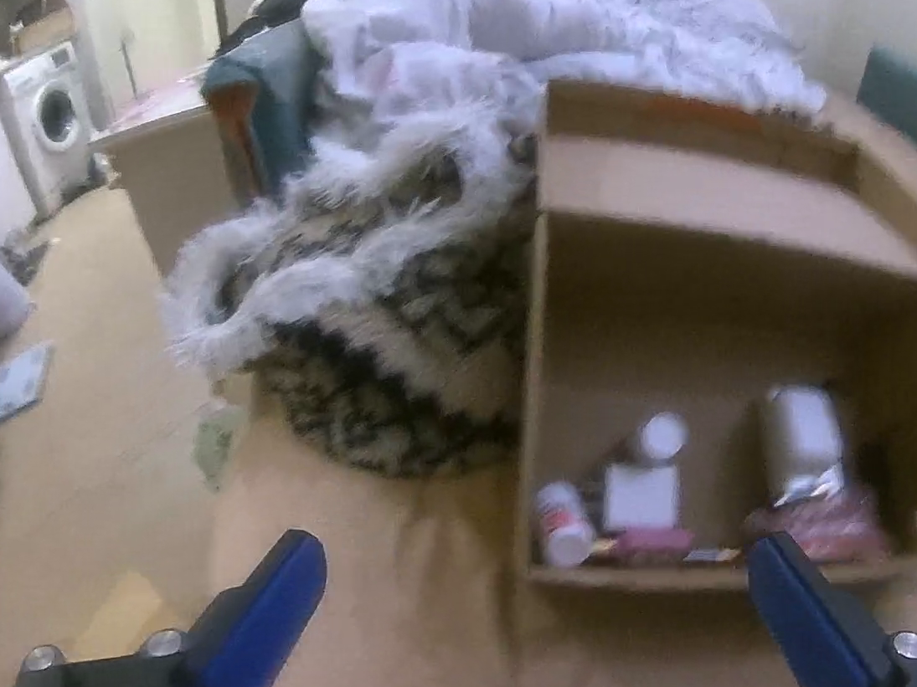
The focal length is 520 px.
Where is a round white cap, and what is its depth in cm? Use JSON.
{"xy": [662, 436], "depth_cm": 27.9}
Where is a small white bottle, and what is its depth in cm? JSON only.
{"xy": [566, 524], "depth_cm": 26.0}
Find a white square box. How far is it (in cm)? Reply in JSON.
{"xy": [641, 494], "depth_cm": 28.7}
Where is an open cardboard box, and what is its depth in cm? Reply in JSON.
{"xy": [719, 291], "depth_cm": 31.2}
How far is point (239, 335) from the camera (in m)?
0.307
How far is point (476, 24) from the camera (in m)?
0.712
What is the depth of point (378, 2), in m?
0.469
